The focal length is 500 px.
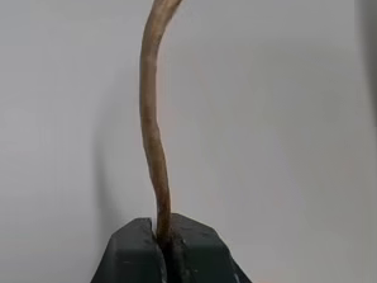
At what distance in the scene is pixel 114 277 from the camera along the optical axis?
0.070 meters

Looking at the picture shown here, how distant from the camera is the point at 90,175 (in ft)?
0.362

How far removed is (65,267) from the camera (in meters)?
0.101

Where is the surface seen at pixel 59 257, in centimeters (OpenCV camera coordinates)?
(-2.7, 2.4, 10.1)

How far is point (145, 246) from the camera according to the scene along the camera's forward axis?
0.253ft

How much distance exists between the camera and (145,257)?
7.5 cm

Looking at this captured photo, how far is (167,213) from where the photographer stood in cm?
9.5

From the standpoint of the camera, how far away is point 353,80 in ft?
0.505

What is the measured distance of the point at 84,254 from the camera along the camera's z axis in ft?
0.340

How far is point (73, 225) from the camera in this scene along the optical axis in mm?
105

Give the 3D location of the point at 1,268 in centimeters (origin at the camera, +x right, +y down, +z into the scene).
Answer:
(-3.8, 2.6, 9.6)
